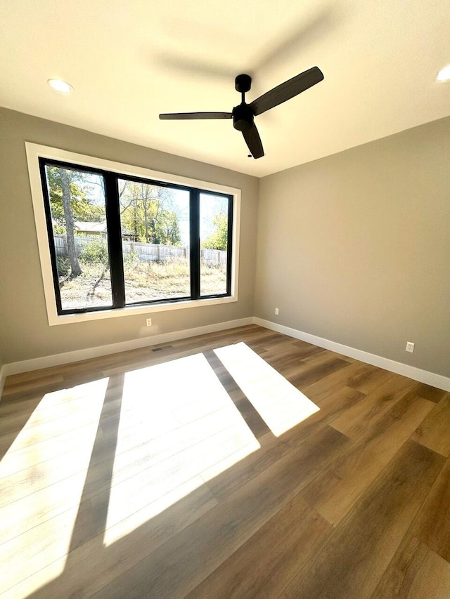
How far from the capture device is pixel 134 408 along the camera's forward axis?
78.0 inches

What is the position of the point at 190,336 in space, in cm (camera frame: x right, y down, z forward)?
(-54, 59, 368)

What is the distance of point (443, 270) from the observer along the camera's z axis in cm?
226

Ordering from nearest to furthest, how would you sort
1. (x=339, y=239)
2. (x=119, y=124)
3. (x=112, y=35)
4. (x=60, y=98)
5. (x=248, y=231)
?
1. (x=112, y=35)
2. (x=60, y=98)
3. (x=119, y=124)
4. (x=339, y=239)
5. (x=248, y=231)

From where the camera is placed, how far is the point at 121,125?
95.2 inches

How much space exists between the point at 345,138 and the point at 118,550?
3.75 metres

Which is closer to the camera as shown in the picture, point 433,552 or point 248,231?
point 433,552

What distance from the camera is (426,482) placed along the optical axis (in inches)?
54.5

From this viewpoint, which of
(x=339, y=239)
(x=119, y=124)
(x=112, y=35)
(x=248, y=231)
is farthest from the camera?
(x=248, y=231)

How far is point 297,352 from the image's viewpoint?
314cm

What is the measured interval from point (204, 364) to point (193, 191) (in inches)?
98.1

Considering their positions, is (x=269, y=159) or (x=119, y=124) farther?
(x=269, y=159)

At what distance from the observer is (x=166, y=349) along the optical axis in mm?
3182

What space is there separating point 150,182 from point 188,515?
339 cm

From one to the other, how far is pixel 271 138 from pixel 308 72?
1.44m

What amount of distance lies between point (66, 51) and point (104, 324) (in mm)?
2465

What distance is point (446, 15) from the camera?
4.11ft

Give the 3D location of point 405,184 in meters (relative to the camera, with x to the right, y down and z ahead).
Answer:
(1.87, -1.20, 2.41)

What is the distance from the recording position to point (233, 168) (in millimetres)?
3627

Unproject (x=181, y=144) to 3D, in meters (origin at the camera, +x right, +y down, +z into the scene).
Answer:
(-0.53, -1.89, 2.83)

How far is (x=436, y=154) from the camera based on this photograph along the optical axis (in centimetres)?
221

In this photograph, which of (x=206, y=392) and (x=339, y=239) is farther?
(x=339, y=239)

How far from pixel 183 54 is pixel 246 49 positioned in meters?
0.42
